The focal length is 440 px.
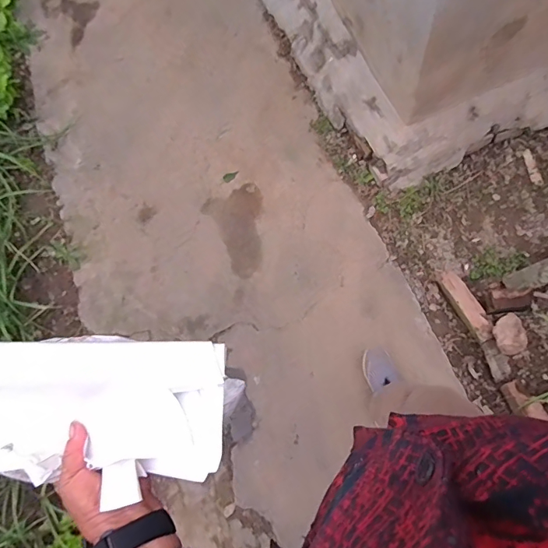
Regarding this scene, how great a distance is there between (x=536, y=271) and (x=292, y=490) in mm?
879

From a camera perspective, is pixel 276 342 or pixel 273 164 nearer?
pixel 276 342

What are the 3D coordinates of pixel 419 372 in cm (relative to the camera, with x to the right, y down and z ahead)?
(42.2, 28.5, 124.6)

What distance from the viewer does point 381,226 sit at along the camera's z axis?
4.565 ft

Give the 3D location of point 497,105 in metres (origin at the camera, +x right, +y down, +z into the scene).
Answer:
(0.674, -0.506, 1.335)

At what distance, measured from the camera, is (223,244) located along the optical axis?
1.41 m

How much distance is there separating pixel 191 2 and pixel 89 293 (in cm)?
113.0

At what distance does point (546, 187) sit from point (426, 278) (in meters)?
0.49

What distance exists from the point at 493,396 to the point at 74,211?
137.9 centimetres

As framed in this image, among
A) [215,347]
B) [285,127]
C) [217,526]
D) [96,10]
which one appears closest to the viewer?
[215,347]

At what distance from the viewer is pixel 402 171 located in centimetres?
136.5

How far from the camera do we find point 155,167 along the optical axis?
4.972 ft

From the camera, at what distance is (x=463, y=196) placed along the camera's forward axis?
4.550ft

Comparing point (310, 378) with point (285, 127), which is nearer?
point (310, 378)

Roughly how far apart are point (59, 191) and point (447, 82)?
1.22 meters

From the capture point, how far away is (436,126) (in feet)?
4.35

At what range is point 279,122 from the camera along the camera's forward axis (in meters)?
1.55

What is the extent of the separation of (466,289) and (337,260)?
38.4 cm

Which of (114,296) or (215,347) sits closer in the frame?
(215,347)

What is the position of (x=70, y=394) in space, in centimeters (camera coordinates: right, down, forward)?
(-19.3, 11.5, 42.7)

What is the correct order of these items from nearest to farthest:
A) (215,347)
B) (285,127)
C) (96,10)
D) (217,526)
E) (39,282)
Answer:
(215,347) < (217,526) < (39,282) < (285,127) < (96,10)

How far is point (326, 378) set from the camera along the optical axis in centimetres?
123.2

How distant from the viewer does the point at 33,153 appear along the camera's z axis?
1519mm
